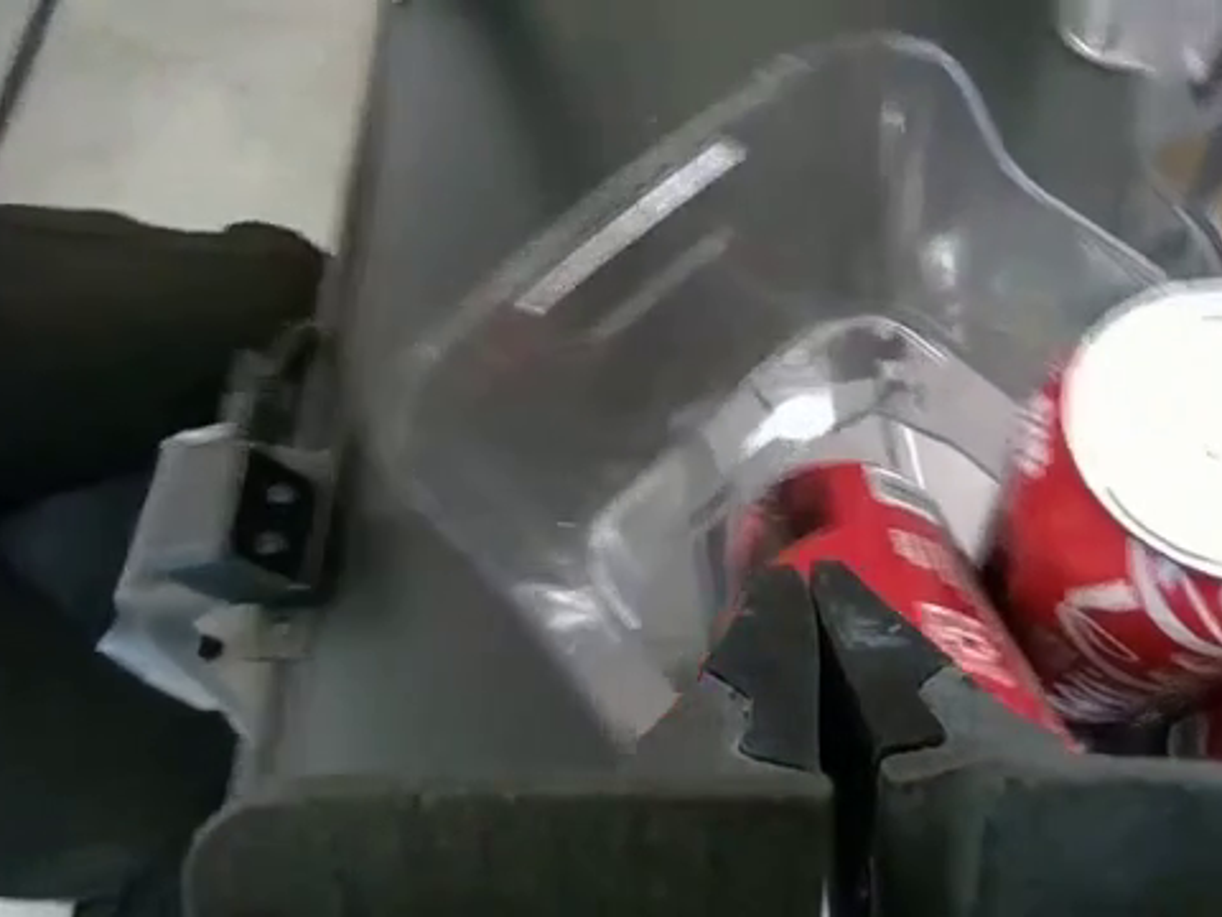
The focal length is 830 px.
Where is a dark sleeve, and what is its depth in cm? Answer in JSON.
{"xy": [72, 319], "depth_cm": 68.6}
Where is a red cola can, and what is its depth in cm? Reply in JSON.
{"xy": [846, 510], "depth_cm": 18.5}
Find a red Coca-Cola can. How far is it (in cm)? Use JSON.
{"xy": [1220, 495], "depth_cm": 13.1}
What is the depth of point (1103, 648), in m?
0.152
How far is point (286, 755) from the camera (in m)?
0.280
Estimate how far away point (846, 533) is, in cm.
17.7
